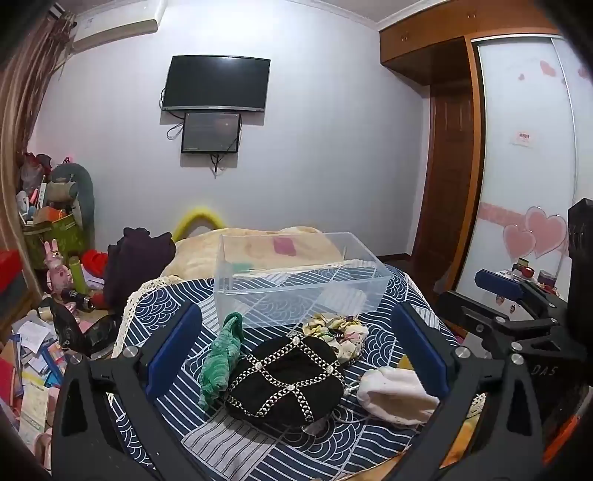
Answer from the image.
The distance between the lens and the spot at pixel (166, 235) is 35.1 in.
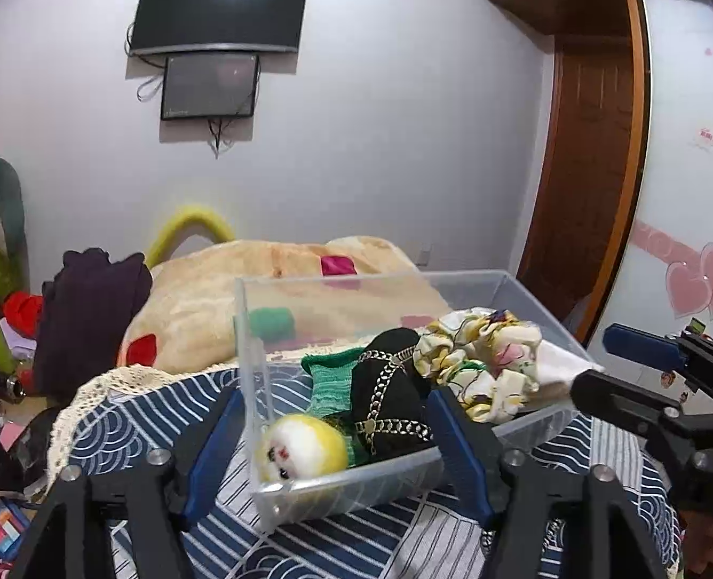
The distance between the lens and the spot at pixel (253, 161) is 52.8 in.
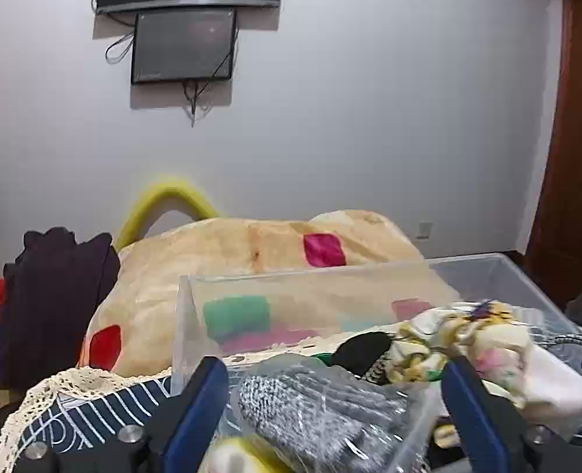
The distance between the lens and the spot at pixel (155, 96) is 50.9 in.
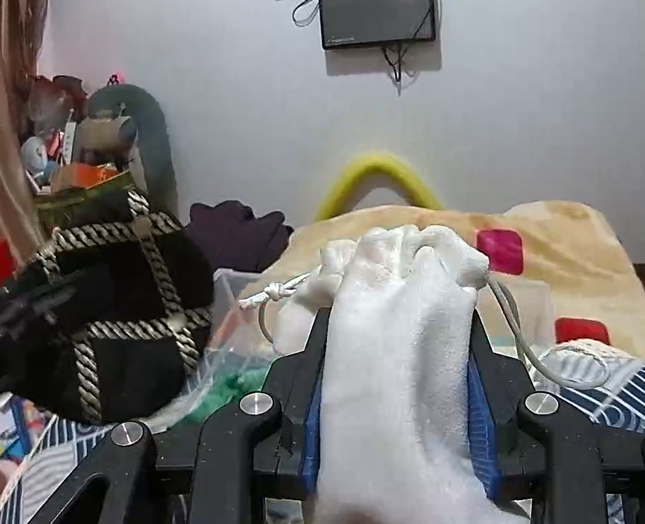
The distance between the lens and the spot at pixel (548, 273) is 26.5 in.
